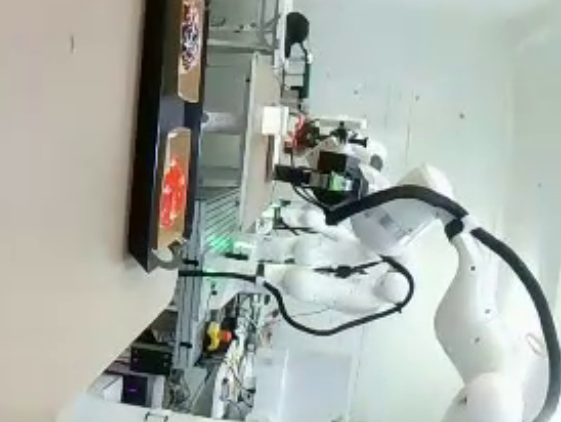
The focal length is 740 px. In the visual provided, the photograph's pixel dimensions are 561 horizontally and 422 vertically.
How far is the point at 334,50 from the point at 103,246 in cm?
388.2

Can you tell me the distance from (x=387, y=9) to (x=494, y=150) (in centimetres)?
117.0

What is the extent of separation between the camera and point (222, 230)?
275.4 cm

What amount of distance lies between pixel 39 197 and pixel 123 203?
0.847ft

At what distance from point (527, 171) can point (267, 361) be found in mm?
2404

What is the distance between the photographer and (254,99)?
2398 mm

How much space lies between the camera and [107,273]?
785 mm

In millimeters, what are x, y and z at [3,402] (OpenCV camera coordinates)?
(-212, 151, 535)

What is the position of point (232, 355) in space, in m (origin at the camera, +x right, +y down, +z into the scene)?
(-0.187, 0.588, 2.982)

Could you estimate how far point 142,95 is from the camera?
84.4 cm

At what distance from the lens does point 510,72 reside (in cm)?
447.9

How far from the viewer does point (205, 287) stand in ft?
8.41

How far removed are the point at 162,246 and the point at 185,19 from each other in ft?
0.91

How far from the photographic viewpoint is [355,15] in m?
4.33

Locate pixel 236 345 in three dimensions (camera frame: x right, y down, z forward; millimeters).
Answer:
(-174, 554, 3032)

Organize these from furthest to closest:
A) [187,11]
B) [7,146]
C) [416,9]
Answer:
[416,9]
[187,11]
[7,146]

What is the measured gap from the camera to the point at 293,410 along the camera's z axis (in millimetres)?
2641

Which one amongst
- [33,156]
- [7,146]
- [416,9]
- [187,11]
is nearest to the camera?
[7,146]

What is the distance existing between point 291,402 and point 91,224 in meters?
2.07

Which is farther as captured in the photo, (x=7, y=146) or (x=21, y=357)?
(x=21, y=357)

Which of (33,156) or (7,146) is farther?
(33,156)

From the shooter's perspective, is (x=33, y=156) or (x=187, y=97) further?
(x=187, y=97)

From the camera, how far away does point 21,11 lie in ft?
1.63
